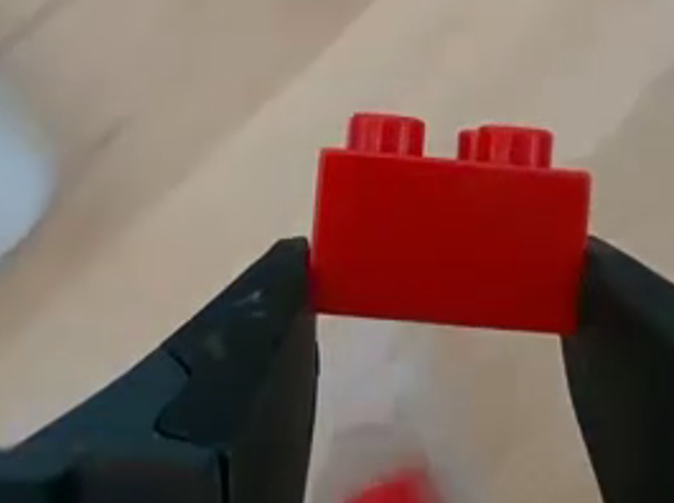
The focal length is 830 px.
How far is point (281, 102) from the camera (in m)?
0.30
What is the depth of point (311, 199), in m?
0.29
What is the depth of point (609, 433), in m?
0.09
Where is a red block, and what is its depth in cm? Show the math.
Location: (446, 245)
Endpoints: (317, 210), (585, 235)
Size in pixels = sqrt((585 - 317)^2 + (235 - 210)^2) = 269 px
Actual size: about 3.2 cm
Distance from the camera = focal length * actual size / size in pixels = 830 * 3.2 / 269 = 9.9 cm
